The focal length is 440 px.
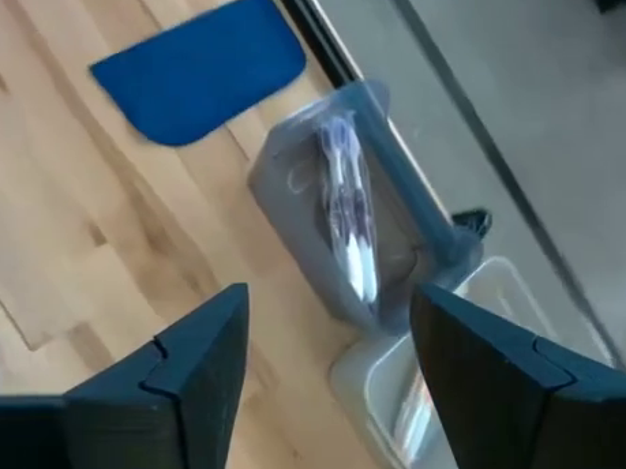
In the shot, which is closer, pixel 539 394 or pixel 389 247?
pixel 539 394

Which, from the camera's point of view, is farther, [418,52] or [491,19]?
[491,19]

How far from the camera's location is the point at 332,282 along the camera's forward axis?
0.388m

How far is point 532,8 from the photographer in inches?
80.12

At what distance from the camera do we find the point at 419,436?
0.411 m

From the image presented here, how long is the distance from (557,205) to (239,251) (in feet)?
6.081

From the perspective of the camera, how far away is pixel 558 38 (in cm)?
207.7

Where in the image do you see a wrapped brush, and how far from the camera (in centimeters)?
(344, 221), 41.0 centimeters

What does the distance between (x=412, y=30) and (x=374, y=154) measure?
145.9cm

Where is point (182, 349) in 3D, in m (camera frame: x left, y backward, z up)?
(0.021, -0.070, -0.018)

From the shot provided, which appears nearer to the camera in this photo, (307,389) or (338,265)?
(338,265)

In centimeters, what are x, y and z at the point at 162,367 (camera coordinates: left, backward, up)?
(2.2, -6.4, -1.9)

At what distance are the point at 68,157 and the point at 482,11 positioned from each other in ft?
6.533

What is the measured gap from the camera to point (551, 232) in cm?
184.8

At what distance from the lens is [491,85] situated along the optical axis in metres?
1.836

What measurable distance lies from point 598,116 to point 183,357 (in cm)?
251.7

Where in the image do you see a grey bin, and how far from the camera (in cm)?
[296, 198], 41.9 cm

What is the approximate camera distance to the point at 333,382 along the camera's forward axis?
15.72 inches

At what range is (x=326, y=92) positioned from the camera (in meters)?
0.462
